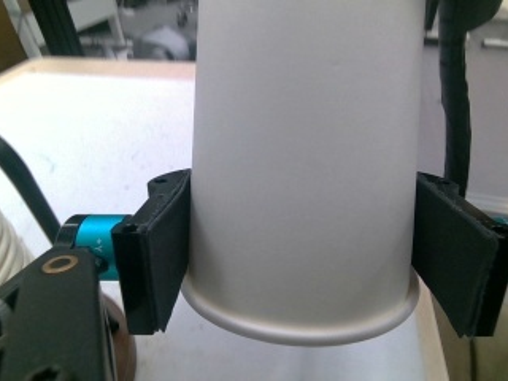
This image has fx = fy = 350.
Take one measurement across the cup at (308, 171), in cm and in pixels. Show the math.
Physical span ≈ 5.7 cm
Endpoints: (192, 169), (414, 174)
Span in the image = sqrt((414 - 192)^2 + (174 - 169)^2) = 222 px
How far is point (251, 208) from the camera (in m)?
0.080
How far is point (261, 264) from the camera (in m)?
0.081
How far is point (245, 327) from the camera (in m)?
0.082
